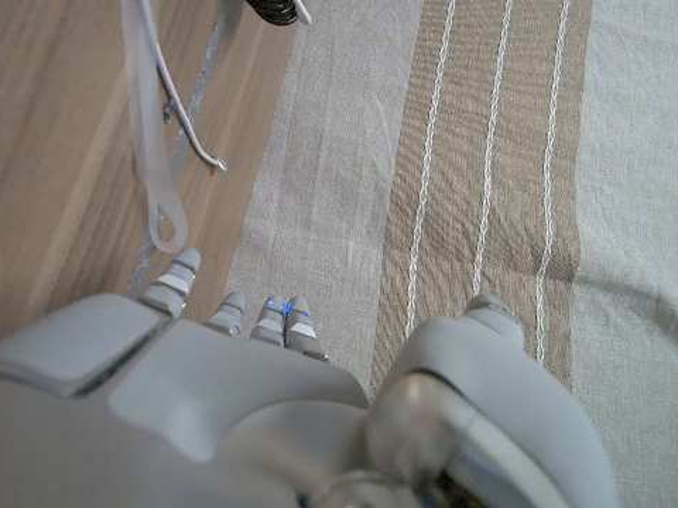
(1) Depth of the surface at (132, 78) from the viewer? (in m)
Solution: roughly 0.172 m
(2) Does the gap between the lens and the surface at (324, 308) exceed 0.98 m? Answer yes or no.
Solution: no
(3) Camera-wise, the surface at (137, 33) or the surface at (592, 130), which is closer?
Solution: the surface at (137, 33)
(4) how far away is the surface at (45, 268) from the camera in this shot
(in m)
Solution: roughly 0.140 m
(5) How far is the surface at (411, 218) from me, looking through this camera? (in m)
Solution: roughly 0.542 m
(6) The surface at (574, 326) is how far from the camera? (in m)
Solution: roughly 0.546 m
